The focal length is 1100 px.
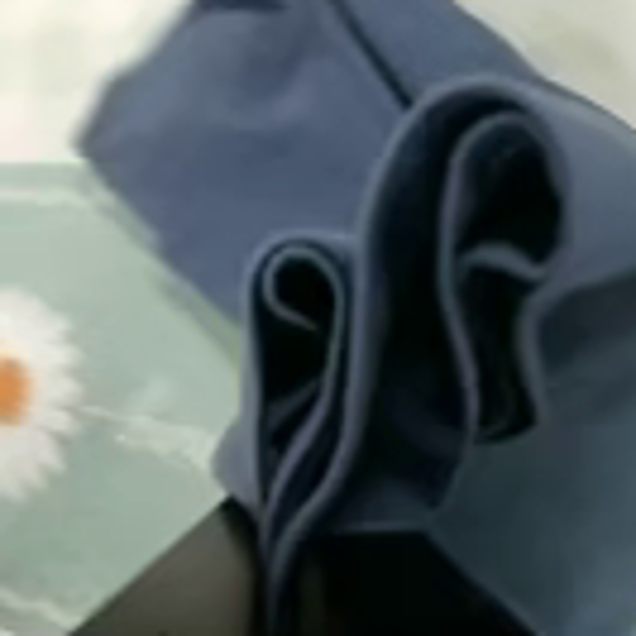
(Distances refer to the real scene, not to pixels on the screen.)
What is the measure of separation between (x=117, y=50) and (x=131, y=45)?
0.010 m

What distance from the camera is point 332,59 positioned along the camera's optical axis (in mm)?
507

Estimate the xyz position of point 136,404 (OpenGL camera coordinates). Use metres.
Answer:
(-0.097, -0.046, -0.581)

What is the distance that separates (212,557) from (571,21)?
36.8cm

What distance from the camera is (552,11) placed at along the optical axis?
0.469 meters

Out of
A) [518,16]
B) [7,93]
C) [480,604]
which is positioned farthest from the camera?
[7,93]

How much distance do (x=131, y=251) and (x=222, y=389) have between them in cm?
9.9

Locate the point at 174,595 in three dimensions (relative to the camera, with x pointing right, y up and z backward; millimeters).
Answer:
(-18, -36, -141)

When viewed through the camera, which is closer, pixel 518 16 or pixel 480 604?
pixel 480 604

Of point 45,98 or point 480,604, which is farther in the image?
point 45,98

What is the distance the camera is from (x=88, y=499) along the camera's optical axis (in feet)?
1.947

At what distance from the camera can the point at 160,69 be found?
569 mm

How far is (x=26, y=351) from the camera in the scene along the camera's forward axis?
63.1 centimetres

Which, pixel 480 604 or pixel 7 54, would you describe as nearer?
pixel 480 604

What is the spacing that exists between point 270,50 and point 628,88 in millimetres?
173

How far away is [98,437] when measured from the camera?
59.3 centimetres

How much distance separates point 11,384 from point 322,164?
24.7cm

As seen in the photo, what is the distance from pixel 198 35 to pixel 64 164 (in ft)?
0.406

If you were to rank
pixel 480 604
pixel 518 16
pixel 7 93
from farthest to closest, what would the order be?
pixel 7 93, pixel 518 16, pixel 480 604

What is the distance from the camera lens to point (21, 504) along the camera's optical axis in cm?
62.2

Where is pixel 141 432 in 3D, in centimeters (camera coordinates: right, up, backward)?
(-9.3, -6.1, -57.6)

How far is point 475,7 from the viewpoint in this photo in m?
0.489

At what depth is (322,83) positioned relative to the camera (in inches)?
20.03
